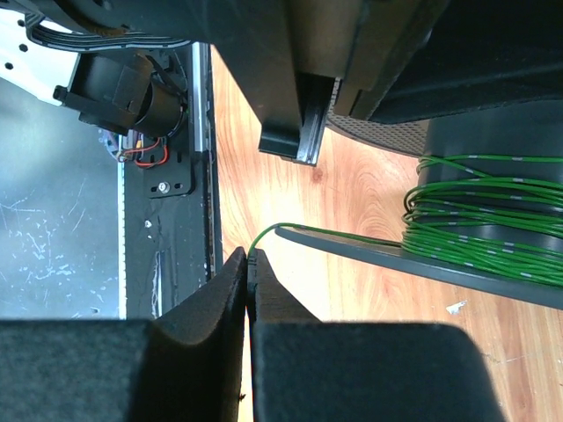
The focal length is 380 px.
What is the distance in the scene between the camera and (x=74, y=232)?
1.655 feet

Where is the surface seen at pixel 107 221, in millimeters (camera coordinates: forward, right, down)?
(483, -227, 14)

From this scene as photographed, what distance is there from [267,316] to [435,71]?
67mm

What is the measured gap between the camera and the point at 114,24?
70 mm

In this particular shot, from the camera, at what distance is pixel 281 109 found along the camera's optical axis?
0.08 meters

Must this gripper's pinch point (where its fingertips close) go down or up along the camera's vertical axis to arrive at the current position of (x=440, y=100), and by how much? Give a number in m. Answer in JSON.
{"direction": "up", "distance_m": 0.048}

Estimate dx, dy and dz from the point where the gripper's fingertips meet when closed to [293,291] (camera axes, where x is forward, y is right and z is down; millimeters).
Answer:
(238, 24, 63)

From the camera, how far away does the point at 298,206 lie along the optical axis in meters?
0.39

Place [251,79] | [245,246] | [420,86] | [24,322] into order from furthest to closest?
[245,246], [420,86], [251,79], [24,322]

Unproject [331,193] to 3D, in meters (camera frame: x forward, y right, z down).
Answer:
(0.380, 0.049, -0.017)

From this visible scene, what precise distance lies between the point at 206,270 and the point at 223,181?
0.10 meters

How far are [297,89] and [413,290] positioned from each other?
0.31 m

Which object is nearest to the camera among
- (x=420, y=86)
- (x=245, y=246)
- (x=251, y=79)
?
(x=251, y=79)

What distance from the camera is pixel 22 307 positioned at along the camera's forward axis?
533 mm

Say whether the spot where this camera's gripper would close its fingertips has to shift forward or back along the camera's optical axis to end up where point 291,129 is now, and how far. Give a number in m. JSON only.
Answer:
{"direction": "back", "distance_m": 0.056}

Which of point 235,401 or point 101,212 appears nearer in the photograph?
point 235,401

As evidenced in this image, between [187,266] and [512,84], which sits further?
[187,266]

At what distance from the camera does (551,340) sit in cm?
30.5

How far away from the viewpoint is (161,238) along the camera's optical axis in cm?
45.0

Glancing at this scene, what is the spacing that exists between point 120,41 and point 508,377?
43.9 centimetres

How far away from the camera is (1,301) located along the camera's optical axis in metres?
0.55

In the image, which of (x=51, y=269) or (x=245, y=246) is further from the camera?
(x=51, y=269)

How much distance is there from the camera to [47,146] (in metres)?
0.54

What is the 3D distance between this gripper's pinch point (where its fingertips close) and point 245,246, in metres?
0.26

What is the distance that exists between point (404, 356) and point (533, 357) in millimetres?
351

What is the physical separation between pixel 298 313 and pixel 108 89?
319 millimetres

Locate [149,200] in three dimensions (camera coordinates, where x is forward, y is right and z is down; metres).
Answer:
(0.460, -0.164, -0.012)
